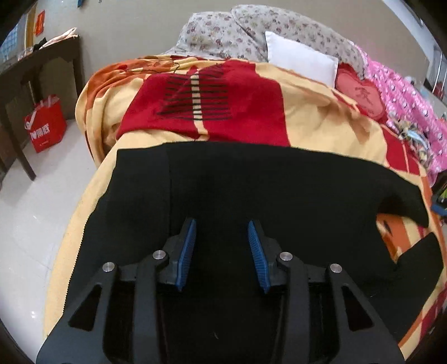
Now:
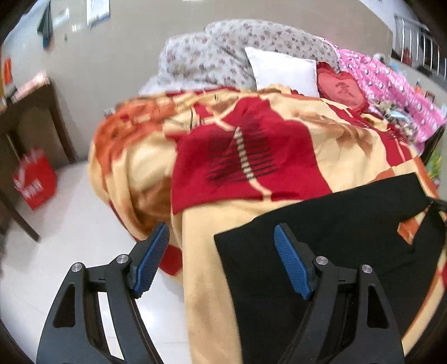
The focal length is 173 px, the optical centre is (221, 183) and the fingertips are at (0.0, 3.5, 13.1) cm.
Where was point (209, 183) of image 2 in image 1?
[153, 115]
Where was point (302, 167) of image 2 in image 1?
[264, 122]
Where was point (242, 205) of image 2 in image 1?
[169, 135]
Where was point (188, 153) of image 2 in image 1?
[145, 89]
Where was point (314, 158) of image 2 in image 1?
[283, 118]
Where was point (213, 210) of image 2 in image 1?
[140, 134]
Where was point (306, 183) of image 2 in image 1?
[263, 138]
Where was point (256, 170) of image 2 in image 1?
[207, 114]
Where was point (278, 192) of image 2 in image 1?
[217, 134]
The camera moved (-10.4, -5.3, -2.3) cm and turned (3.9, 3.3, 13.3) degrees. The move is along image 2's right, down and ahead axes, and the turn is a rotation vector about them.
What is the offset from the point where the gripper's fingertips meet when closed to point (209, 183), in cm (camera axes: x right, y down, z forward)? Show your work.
Match in image 1: (153, 115)
Lens distortion: too large to triangulate
Estimated depth: about 22.9 cm
Right of the camera = (x - centre x) * depth / focal length = (209 - 221) * 22.9 / 173 = -1.6 cm
Down from the camera = (y - centre y) * depth / focal length = (183 - 183) * 22.9 / 173 = 0.0 cm
Offset = (right, down, depth) - fingertips = (-1.6, 0.0, 22.9) - (0.0, 3.5, 13.1) = (-1.6, -3.5, 9.8) cm
Is that point where the fingertips would close? no
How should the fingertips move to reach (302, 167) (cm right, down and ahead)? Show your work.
Match in image 1: (264, 122)
Lens distortion: too large to triangulate
Estimated depth: about 25.6 cm
Right of the camera: about 13.1 cm
Down from the camera: about -2.6 cm
Offset = (right, down, depth) - fingertips = (13.1, -2.6, 25.6) - (0.0, 3.5, 13.1) = (13.1, -6.1, 12.5) cm
Is that point where the fingertips would close? no
